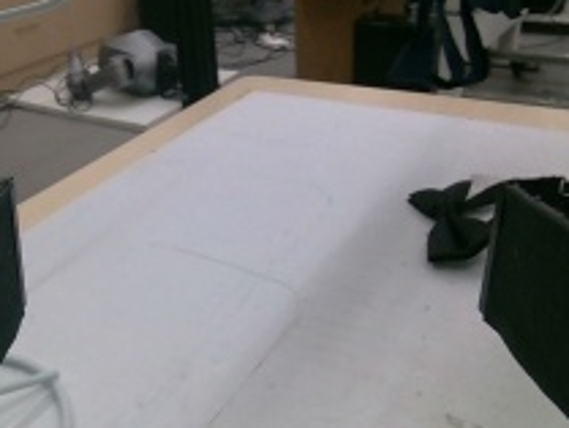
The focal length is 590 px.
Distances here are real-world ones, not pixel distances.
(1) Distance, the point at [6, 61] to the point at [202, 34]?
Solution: 1.720 m
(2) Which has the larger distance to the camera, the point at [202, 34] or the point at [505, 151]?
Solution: The point at [202, 34]
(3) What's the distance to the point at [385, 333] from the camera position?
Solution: 0.355 m
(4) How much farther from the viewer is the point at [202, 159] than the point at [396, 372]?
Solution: 0.230 m
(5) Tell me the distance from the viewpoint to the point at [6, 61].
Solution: 2.731 m
